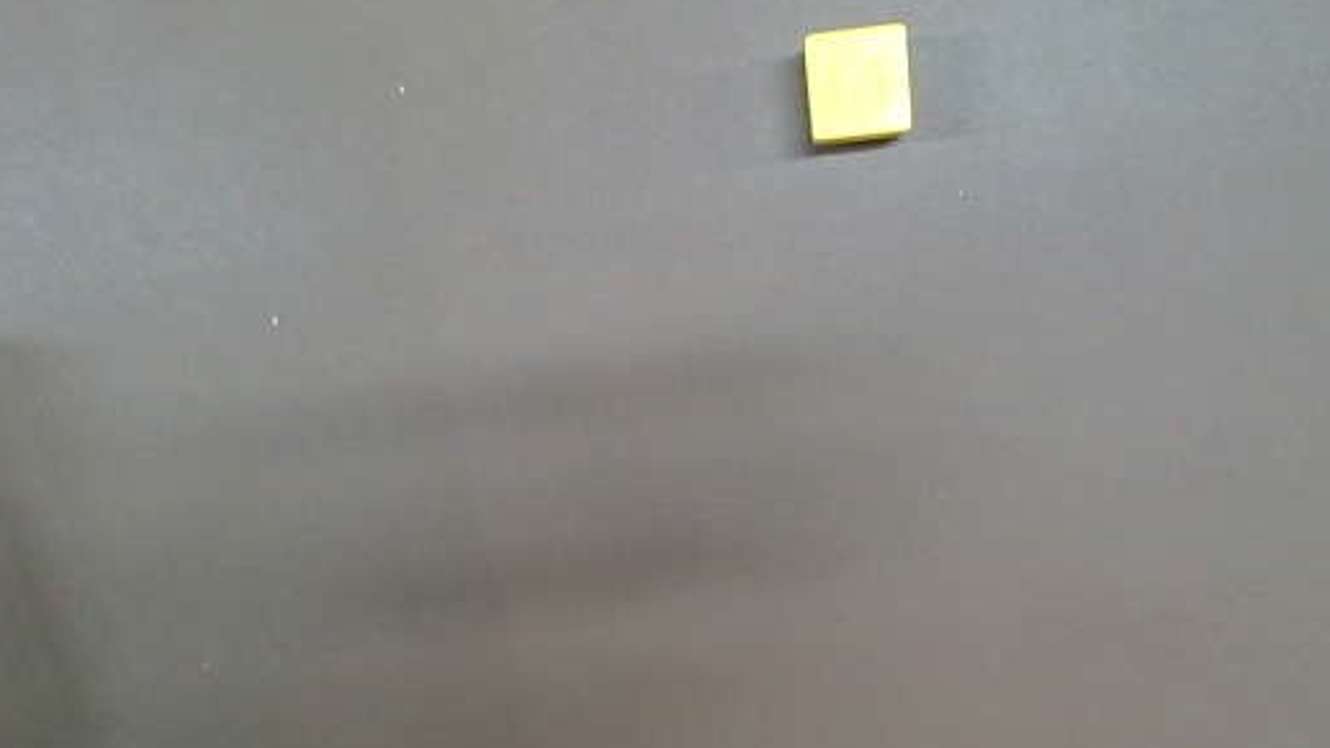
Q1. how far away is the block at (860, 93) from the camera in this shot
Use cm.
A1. The block at (860, 93) sits about 49.0 cm away.

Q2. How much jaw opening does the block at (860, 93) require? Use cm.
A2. Just about 4.9 cm.

